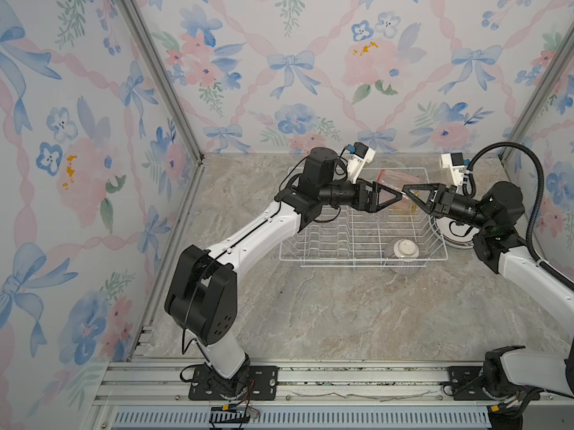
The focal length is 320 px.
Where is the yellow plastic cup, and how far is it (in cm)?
(410, 209), 70.9 cm
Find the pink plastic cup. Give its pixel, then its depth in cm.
(393, 179), 116.6 cm
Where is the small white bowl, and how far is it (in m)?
(404, 248), 0.902 m
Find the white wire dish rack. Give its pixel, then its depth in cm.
(403, 228), 102.7 cm
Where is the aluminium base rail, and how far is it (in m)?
(126, 383), 0.767 m
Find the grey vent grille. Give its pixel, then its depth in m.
(146, 418), 0.717 m
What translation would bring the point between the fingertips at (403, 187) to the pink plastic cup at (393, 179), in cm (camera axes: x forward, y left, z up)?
44.8, -6.2, 3.3
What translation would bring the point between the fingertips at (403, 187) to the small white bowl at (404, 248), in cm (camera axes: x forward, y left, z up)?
18.4, -4.3, -17.0
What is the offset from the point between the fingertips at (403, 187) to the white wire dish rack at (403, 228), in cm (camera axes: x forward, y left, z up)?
31.0, -6.9, -13.0
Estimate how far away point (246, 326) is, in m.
0.84
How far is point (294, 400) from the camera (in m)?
0.74
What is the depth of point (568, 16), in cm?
86.4
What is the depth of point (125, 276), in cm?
83.9
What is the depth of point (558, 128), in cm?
98.0
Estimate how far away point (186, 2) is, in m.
0.84
